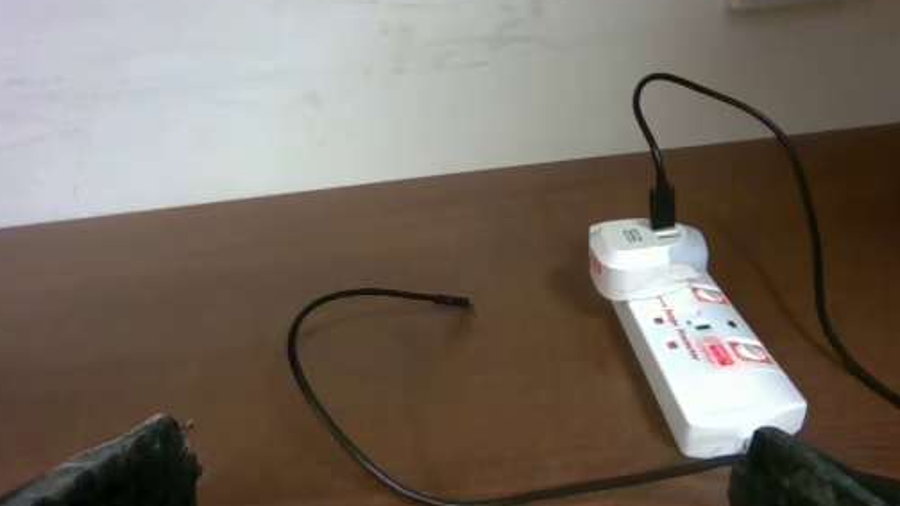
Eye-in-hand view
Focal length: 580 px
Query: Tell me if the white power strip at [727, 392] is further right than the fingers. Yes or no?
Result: Yes.
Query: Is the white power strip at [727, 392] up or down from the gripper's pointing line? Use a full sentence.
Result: For pointing at the white power strip at [727, 392], the required vertical shift in the gripper's frame is down.
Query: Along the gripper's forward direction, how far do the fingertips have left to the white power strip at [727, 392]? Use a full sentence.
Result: Ignoring sideways offset, the white power strip at [727, 392] is ahead of the fingertips along the tool axis by 6.4 in.
